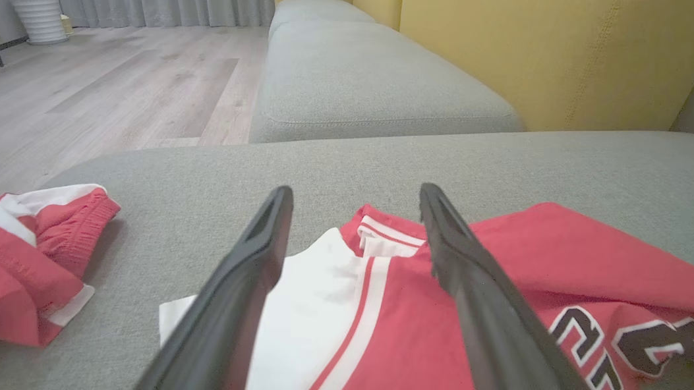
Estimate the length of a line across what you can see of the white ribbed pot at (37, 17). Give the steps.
Actual size ≈ 28.8 cm
Opposite edges: (22, 21), (61, 12)
Size in pixels = √((61 - 22)² + (21 - 12)²) = 40 px
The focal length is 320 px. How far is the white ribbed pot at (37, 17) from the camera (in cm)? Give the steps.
Depth = focal length × actual size / size in pixels = 320 × 28.8 / 40 = 230.4 cm
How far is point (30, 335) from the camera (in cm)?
17.8
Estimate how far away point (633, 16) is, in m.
0.531
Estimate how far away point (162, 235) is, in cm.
26.9
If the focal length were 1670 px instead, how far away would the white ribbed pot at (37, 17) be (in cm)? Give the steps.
Depth = focal length × actual size / size in pixels = 1670 × 28.8 / 40 = 1202.4 cm
